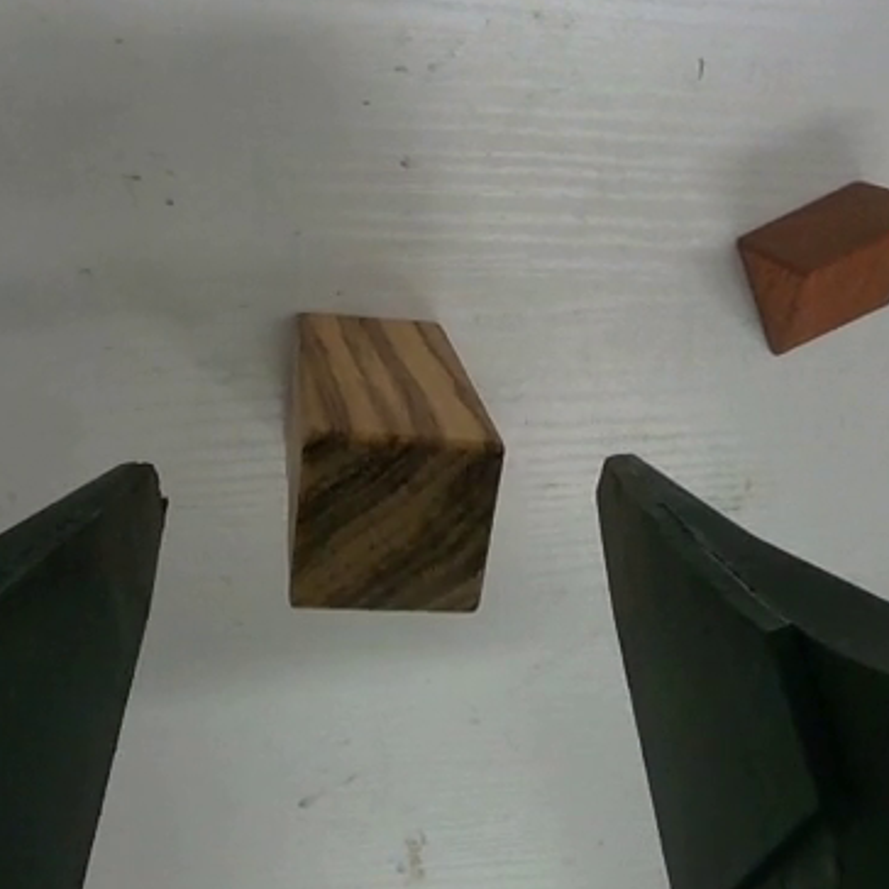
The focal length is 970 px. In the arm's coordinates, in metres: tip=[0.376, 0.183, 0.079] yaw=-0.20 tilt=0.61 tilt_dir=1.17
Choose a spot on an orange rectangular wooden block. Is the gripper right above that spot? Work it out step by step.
Orange rectangular wooden block: at (394, 443)
Spot straight below the gripper: (378, 478)
Error right in the image ≈ 0.001 m
Error up in the image ≈ 0.008 m
Image right, in the arm's axes = (cos(yaw), sin(yaw)) = (cos(-0.20), sin(-0.20)) = (0.980, -0.199)
Image up, in the arm's axes = (-sin(yaw), cos(yaw)) = (0.199, 0.980)
Move = error right · image right + error up · image up = 0.001 · (0.980, -0.199) + 0.008 · (0.199, 0.980) = (0.003, 0.008) m
Target = tip + move = (0.376, 0.183) + (0.003, 0.008) = (0.379, 0.191) m
Length of the move = √(0.003² + 0.008²) = 0.009 m
Lined up (within 0.02 m)? 0.009 < 0.02, so yes
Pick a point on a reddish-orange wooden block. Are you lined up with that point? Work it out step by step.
Reddish-orange wooden block: at (829, 262)
Spot straight below the gripper: (378, 478)
Error right in the image ≈ 0.086 m
Error up in the image ≈ 0.025 m
Image right, in the arm's axes = (cos(yaw), sin(yaw)) = (cos(-0.20), sin(-0.20)) = (0.980, -0.199)
Image up, in the arm's axes = (-sin(yaw), cos(yaw)) = (0.199, 0.980)
Move = error right · image right + error up · image up = 0.086 · (0.980, -0.199) + 0.025 · (0.199, 0.980) = (0.089, 0.007) m
Target = tip + move = (0.376, 0.183) + (0.089, 0.007) = (0.465, 0.190) m
Length of the move = √(0.089² + 0.007²) = 0.089 m
Lined up (within 0.02 m)? 0.089 ≥ 0.02, so no
